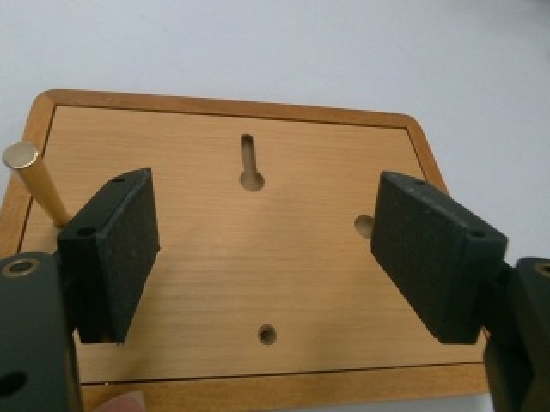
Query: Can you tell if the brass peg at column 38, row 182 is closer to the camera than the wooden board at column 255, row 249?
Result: yes
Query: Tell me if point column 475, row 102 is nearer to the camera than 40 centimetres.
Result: yes
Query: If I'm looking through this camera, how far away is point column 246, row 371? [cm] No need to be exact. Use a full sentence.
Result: The range from the camera to point column 246, row 371 is 11 centimetres.
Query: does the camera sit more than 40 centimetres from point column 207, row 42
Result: no
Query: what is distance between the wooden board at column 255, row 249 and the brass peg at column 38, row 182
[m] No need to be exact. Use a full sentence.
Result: The wooden board at column 255, row 249 and the brass peg at column 38, row 182 are 0.07 metres apart.
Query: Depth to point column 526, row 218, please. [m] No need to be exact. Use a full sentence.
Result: In this image, the depth of point column 526, row 218 is roughly 0.20 metres.
